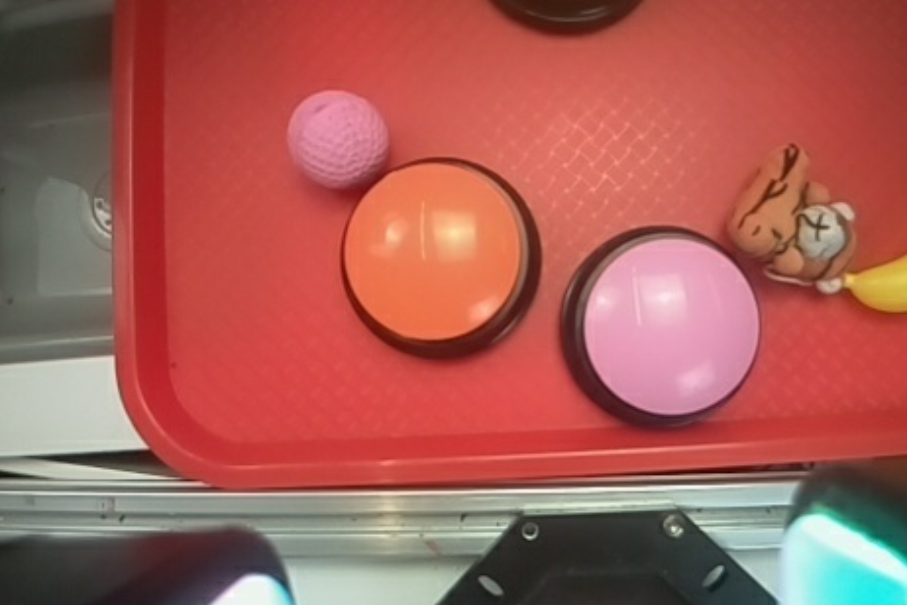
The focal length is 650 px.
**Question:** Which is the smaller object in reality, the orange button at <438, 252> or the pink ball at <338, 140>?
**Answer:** The pink ball

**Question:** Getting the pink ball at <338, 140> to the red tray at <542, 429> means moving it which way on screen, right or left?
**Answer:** Right

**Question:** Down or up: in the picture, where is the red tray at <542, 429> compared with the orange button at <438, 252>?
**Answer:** Down

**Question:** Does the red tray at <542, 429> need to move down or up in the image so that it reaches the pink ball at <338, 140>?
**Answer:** Up

